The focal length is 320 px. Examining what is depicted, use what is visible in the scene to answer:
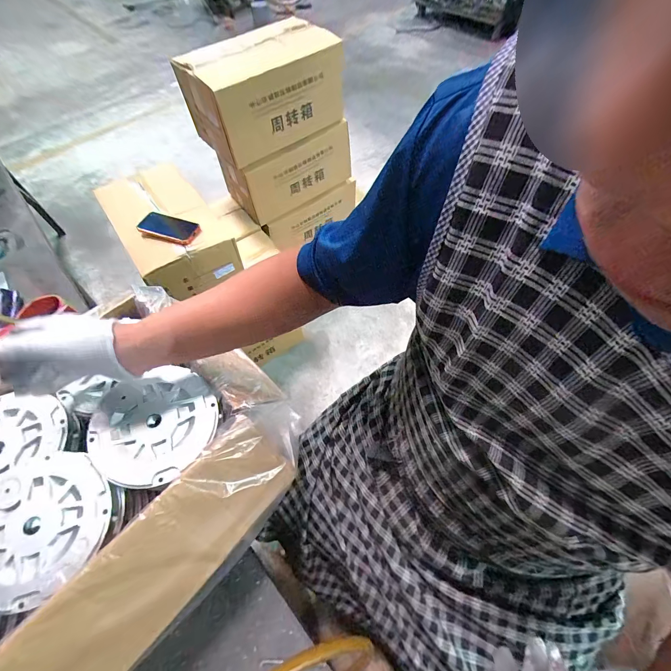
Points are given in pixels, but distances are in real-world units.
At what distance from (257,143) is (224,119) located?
12.2 cm

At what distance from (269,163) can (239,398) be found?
90.2 centimetres

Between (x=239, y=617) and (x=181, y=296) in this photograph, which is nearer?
(x=239, y=617)

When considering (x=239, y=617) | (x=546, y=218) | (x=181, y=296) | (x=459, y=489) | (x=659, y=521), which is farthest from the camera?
(x=181, y=296)

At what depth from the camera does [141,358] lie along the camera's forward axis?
1.096 feet

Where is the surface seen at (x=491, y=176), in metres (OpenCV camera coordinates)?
(0.085, -0.087, 0.176)

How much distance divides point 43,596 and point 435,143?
20.02 inches

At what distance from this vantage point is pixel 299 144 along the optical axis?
1.05 metres

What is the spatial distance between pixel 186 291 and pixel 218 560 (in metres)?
0.68

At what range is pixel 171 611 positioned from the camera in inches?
13.73

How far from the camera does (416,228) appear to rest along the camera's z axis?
24.2 centimetres

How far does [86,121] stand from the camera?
2.03 metres

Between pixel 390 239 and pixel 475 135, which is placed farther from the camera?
pixel 390 239

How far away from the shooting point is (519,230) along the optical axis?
0.590ft

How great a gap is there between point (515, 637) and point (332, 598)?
0.30 m

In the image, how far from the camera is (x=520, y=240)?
18.2cm

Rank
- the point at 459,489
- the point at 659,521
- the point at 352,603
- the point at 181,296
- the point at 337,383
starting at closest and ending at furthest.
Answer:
the point at 659,521, the point at 459,489, the point at 352,603, the point at 181,296, the point at 337,383

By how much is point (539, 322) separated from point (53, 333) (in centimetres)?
41.0

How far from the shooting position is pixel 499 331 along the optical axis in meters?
0.21

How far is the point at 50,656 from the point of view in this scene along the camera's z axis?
290mm

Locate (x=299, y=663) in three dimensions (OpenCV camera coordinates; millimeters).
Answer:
(-28, 250, 247)

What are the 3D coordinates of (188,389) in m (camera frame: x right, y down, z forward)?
(-0.182, 0.067, 0.399)
